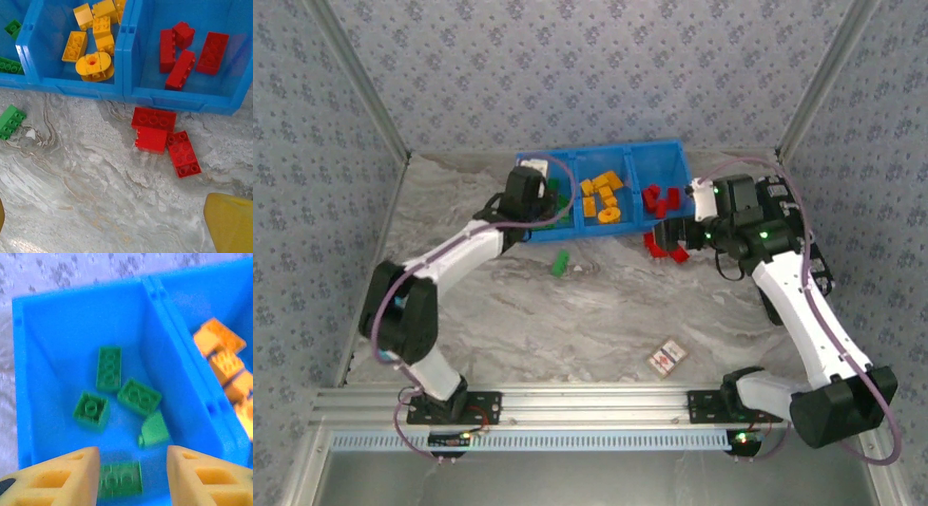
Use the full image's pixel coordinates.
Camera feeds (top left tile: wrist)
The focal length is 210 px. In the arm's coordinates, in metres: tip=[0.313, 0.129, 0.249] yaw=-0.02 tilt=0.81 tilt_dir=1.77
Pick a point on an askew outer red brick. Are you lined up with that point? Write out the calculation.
Askew outer red brick: pixel (184, 154)
Spot straight below the gripper: (139, 201)
Error right in the picture ≈ 0.070 m
Error up in the picture ≈ 0.061 m
Picture right, in the arm's axes = (cos(yaw), sin(yaw)) = (cos(-0.02), sin(-0.02)) = (1.000, -0.020)
Picture up, in the arm's axes = (-sin(yaw), cos(yaw)) = (0.020, 1.000)
Move = error right · picture right + error up · picture up = 0.070 · (1.000, -0.020) + 0.061 · (0.020, 1.000) = (0.071, 0.060) m
New position = tip + move = (0.313, 0.129) + (0.071, 0.060) = (0.384, 0.189) m
Length of the move = √(0.071² + 0.060²) = 0.093 m
Lined up (within 0.02 m)? 0.093 ≥ 0.02, so no
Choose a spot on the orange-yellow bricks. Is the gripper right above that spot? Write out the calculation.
Orange-yellow bricks: pixel (76, 44)
Spot straight below the gripper: (139, 201)
Error right in the picture ≈ -0.094 m
Error up in the picture ≈ 0.278 m
Picture right, in the arm's axes = (cos(yaw), sin(yaw)) = (cos(-0.02), sin(-0.02)) = (1.000, -0.020)
Picture up, in the arm's axes = (-sin(yaw), cos(yaw)) = (0.020, 1.000)
Move = error right · picture right + error up · picture up = -0.094 · (1.000, -0.020) + 0.278 · (0.020, 1.000) = (-0.088, 0.280) m
New position = tip + move = (0.313, 0.129) + (-0.088, 0.280) = (0.225, 0.409) m
Length of the move = √((-0.088)² + 0.280²) = 0.294 m
Lined up (within 0.02 m)? 0.294 ≥ 0.02, so no
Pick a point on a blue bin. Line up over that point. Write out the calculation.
Blue bin: pixel (81, 87)
Spot straight below the gripper: (139, 201)
Error right in the picture ≈ -0.073 m
Error up in the picture ≈ 0.170 m
Picture right, in the arm's axes = (cos(yaw), sin(yaw)) = (cos(-0.02), sin(-0.02)) = (1.000, -0.020)
Picture up, in the arm's axes = (-sin(yaw), cos(yaw)) = (0.020, 1.000)
Move = error right · picture right + error up · picture up = -0.073 · (1.000, -0.020) + 0.170 · (0.020, 1.000) = (-0.070, 0.171) m
New position = tip + move = (0.313, 0.129) + (-0.070, 0.171) = (0.243, 0.300) m
Length of the move = √((-0.070)² + 0.171²) = 0.185 m
Lined up before moving (within 0.02 m)? 0.185 ≥ 0.02, so no
